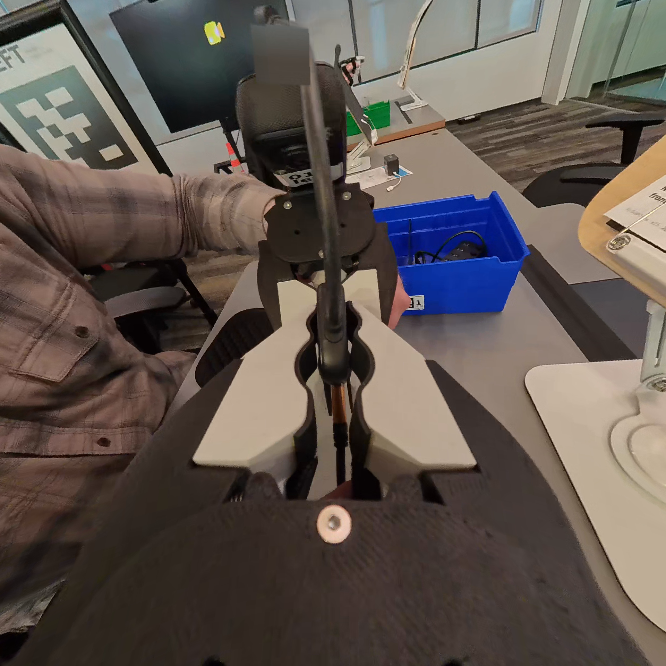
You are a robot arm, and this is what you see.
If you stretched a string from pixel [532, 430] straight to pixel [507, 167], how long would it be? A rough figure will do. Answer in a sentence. Pixel [507, 167] lies at a distance from pixel [532, 430] of about 11 ft.
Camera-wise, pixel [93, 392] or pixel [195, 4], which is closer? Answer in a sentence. Of pixel [93, 392] and pixel [195, 4], the camera is closer to pixel [93, 392].
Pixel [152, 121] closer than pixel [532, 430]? no
